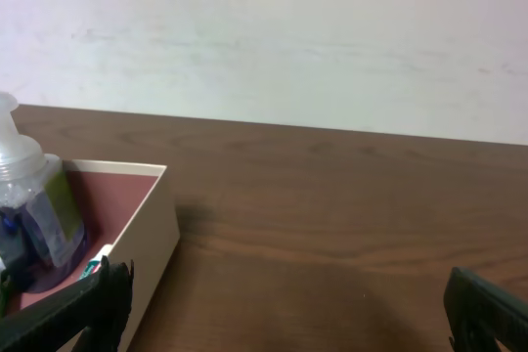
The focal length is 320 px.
- In order to align with the white cap located at (11, 156), should the arm translate left or right?
[a] left
[b] right
- a
- For this image, determine the depth of the white cap located at (11, 156).
[a] 17 centimeters
[b] 24 centimeters
- b
